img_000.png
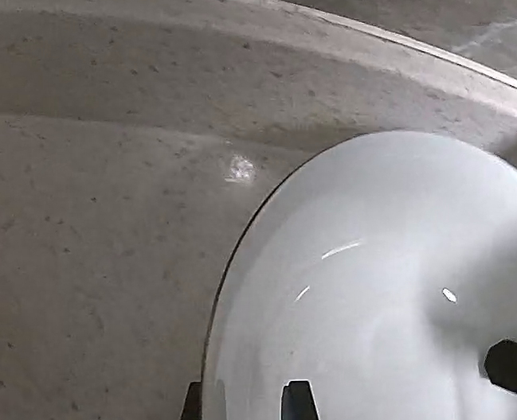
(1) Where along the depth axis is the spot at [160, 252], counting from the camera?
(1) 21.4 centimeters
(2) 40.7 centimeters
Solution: (1)
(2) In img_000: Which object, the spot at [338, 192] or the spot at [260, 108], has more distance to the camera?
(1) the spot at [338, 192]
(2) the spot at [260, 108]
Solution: (2)
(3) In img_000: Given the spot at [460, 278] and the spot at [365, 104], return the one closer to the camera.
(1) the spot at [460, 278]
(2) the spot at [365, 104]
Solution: (1)
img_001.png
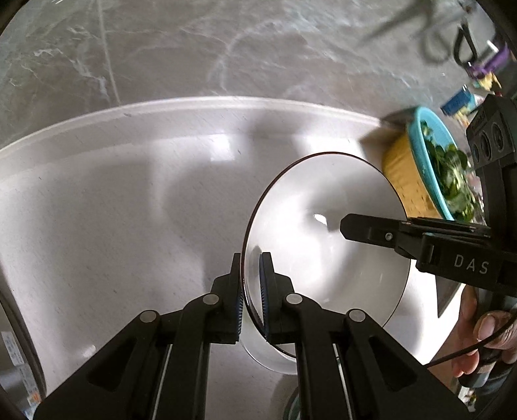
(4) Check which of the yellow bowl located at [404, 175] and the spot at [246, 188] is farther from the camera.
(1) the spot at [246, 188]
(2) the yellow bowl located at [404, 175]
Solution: (2)
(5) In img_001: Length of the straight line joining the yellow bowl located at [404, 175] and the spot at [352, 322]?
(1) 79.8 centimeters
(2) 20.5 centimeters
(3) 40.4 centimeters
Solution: (3)
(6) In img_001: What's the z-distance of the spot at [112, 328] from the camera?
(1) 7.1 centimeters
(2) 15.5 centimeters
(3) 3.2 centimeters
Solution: (2)
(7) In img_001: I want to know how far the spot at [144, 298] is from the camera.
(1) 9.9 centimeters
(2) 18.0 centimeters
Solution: (2)
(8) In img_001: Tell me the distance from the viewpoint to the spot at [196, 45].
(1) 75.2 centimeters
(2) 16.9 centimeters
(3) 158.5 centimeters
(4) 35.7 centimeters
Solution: (2)
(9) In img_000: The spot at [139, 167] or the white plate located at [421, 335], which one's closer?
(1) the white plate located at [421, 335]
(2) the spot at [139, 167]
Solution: (1)
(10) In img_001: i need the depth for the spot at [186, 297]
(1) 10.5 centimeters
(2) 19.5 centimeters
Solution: (2)
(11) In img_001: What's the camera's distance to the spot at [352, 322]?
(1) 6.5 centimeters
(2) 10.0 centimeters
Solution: (1)
